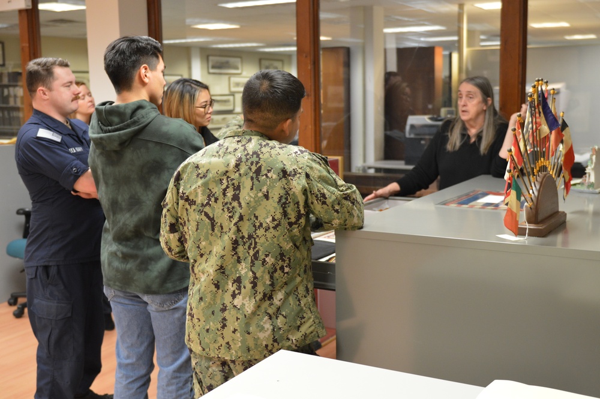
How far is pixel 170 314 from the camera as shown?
2.14 metres

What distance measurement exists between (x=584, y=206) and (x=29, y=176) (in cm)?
223

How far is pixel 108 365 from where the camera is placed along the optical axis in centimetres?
357

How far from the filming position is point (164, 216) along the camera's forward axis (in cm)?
180

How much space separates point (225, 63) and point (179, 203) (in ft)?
10.8

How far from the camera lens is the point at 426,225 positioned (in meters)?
1.74

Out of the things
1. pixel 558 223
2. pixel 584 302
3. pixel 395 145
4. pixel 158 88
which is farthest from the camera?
pixel 395 145

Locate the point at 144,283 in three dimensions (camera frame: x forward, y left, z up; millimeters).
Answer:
(2096, 536, -290)

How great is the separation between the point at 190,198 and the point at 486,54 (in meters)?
2.62

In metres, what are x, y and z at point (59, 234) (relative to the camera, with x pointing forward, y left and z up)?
(2.63, 1.05, -0.15)

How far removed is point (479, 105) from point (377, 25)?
1.22 meters

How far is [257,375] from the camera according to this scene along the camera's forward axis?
1.20 metres

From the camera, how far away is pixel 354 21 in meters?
4.18

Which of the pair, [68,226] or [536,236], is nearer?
[536,236]

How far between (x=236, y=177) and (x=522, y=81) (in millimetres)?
2522

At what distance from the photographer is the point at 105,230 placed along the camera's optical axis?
224 cm

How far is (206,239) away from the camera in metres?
1.70

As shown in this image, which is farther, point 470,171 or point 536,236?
point 470,171

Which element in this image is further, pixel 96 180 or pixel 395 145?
pixel 395 145

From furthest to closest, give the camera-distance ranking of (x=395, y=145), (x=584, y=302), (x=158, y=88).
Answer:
(x=395, y=145) → (x=158, y=88) → (x=584, y=302)

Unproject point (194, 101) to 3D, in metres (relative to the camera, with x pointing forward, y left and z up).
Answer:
(2.95, 0.52, 0.48)

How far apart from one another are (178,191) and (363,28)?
9.25 feet

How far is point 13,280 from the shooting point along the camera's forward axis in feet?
16.4
